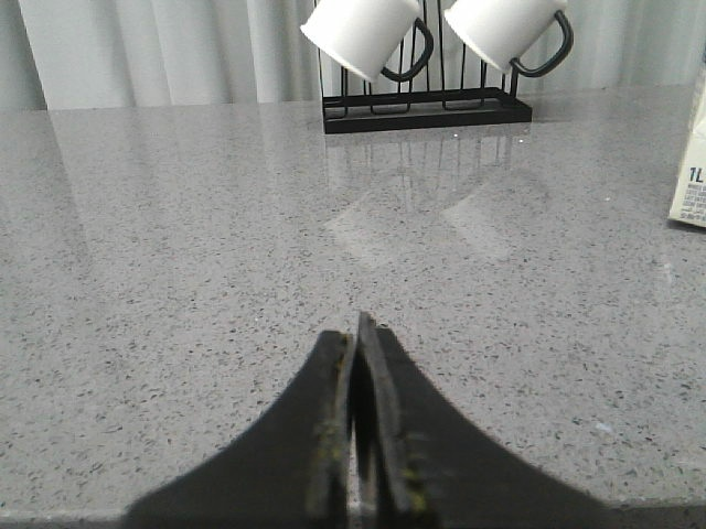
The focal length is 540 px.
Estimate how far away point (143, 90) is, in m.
0.754
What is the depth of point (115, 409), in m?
0.215
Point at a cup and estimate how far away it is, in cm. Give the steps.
Location: (499, 28)
Opposite edges: (460, 38), (573, 38)
Apparent size = 573 - 460 = 113 px
True size ≈ 10.7 cm
Depth = focal length × true size / apparent size = 540 × 10.7 / 113 = 51.1 cm
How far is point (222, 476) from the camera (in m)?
0.063
